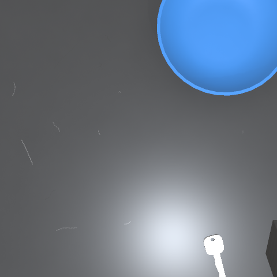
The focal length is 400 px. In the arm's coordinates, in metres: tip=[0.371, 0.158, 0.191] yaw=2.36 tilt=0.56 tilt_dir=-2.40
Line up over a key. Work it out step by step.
Key: pixel (215, 251)
Where the gripper would land: (126, 170)
Offset right in the picture ~ 0.088 m
Offset up in the picture ~ -0.082 m
Picture right, in the arm's axes = (cos(yaw), sin(yaw)) = (cos(2.36), sin(2.36)) = (-0.710, 0.704)
Picture up, in the arm's axes = (-sin(yaw), cos(yaw)) = (-0.704, -0.710)
Move = offset right * picture right + offset up * picture up = 0.088 * (-0.710, 0.704) + (-0.082) * (-0.704, -0.710) = (-0.005, 0.120) m
New position = tip + move = (0.371, 0.158) + (-0.005, 0.120) = (0.366, 0.278) m
Length of the move = sqrt((-0.005)**2 + 0.120**2) = 0.120 m
Already lined up (within 0.02 m)? 0.120 >= 0.02, so no
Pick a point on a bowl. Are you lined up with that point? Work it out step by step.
Bowl: pixel (224, 42)
Where the gripper would land: (126, 170)
Offset right in the picture ~ 0.099 m
Offset up in the picture ~ 0.128 m
Picture right, in the arm's axes = (cos(yaw), sin(yaw)) = (cos(2.36), sin(2.36)) = (-0.710, 0.704)
Picture up, in the arm's axes = (-sin(yaw), cos(yaw)) = (-0.704, -0.710)
Move = offset right * picture right + offset up * picture up = 0.099 * (-0.710, 0.704) + 0.128 * (-0.704, -0.710) = (-0.160, -0.021) m
New position = tip + move = (0.371, 0.158) + (-0.160, -0.021) = (0.211, 0.137) m
Length of the move = sqrt((-0.160)**2 + (-0.021)**2) = 0.161 m
Lined up (within 0.02 m)? 0.161 >= 0.02, so no
